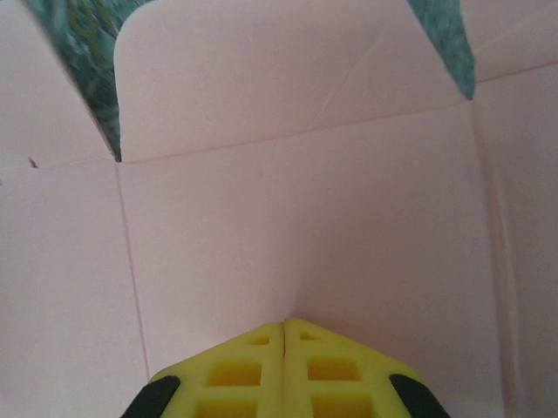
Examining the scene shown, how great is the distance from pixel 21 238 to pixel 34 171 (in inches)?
1.09

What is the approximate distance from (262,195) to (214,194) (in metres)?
0.02

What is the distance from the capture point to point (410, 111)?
0.08m

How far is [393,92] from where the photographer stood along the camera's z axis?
8.5 cm

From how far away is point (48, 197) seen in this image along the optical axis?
11.9 cm

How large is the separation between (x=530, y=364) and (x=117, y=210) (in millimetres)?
123

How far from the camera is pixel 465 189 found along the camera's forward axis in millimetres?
81

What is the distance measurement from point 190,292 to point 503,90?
0.10 metres

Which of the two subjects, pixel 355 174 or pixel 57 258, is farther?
pixel 57 258

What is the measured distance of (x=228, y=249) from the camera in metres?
0.10

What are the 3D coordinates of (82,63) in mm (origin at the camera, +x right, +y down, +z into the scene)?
(-66, -49, 112)

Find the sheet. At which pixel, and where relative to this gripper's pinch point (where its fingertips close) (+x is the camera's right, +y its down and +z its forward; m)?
(296,209), offset (0.004, -0.035, 0.001)

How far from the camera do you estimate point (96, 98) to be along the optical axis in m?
0.11

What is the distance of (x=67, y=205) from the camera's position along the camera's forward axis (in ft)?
0.38

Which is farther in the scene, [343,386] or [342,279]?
[342,279]

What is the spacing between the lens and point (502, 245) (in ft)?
0.26

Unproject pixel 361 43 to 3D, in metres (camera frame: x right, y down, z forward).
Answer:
(0.021, -0.042, 0.086)
